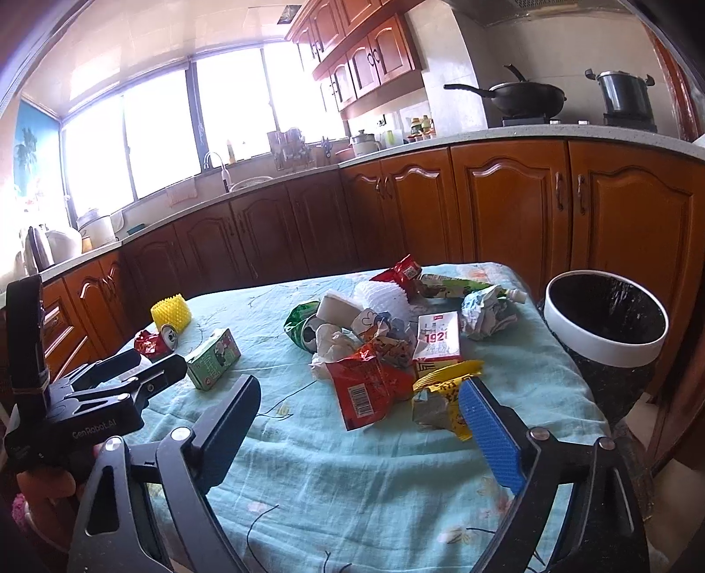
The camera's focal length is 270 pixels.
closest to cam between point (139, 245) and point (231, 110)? point (139, 245)
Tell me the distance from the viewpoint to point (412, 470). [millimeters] 171mm
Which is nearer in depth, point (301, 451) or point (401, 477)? point (401, 477)
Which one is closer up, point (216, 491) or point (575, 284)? point (216, 491)
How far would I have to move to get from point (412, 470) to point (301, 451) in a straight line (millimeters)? 99mm
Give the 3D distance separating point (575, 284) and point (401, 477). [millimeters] 387mm
